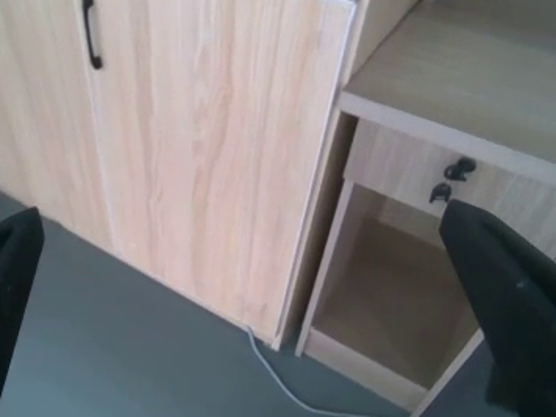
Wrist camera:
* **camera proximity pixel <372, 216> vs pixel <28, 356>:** Pixel <28, 356>.
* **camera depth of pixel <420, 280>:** 43.2 inches.
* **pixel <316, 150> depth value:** 27.7 inches.
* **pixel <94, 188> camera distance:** 37.7 inches.
